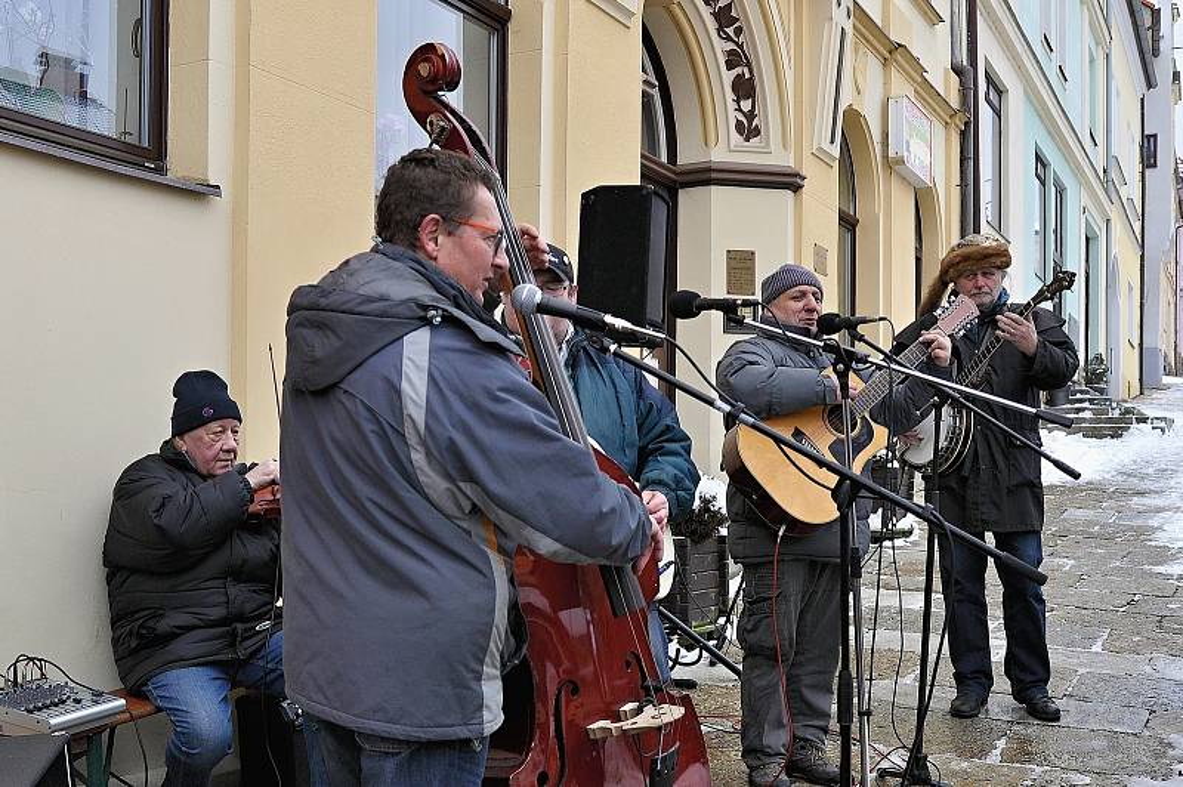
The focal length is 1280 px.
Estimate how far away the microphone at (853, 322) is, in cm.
366.8
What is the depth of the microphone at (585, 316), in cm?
244.5
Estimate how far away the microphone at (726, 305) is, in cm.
342.2
